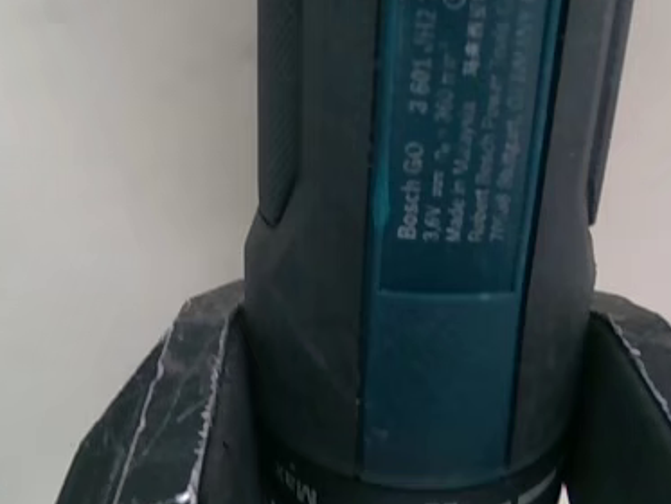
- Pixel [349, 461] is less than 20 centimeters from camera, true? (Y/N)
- Y
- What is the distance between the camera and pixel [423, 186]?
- 6.1 centimeters
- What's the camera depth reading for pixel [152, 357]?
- 7.3 centimeters
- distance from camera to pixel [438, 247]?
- 6.2 centimeters
